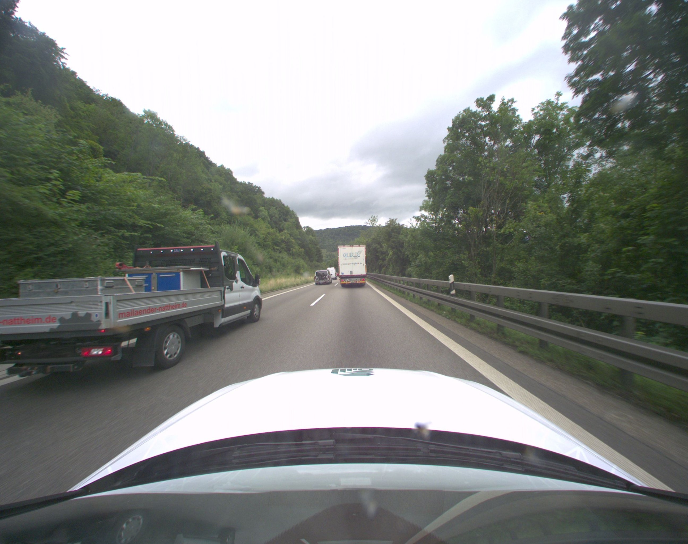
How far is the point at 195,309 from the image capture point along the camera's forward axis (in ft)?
15.9

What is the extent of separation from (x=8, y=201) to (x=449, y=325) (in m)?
10.2

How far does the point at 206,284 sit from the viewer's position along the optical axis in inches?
216

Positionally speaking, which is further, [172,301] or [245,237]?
[245,237]

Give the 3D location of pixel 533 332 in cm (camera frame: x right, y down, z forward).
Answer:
(299, 99, 417)

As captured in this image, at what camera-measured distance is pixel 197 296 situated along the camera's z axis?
5.03m

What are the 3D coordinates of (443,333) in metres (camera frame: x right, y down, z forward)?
(2.27, 1.48, 6.17)

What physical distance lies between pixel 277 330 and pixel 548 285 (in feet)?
40.8

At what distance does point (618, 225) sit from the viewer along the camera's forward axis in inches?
327

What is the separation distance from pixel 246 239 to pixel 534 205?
28918mm

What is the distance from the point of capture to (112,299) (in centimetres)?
427

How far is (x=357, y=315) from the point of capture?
8.90m

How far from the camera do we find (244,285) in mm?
7132

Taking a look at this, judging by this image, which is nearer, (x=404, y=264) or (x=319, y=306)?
(x=319, y=306)

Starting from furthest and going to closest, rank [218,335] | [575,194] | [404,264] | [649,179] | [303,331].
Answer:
[404,264], [575,194], [649,179], [303,331], [218,335]

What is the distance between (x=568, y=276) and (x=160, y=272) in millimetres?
14871

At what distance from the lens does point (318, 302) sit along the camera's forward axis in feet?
41.1

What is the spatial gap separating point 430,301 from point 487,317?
5.34 m

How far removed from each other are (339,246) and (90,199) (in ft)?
52.7

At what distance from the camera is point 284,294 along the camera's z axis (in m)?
18.9

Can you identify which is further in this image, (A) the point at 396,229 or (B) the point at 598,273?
(A) the point at 396,229

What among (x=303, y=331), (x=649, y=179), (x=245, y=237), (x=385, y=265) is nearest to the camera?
(x=303, y=331)

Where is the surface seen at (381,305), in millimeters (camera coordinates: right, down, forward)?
(1463, 1544, 11531)
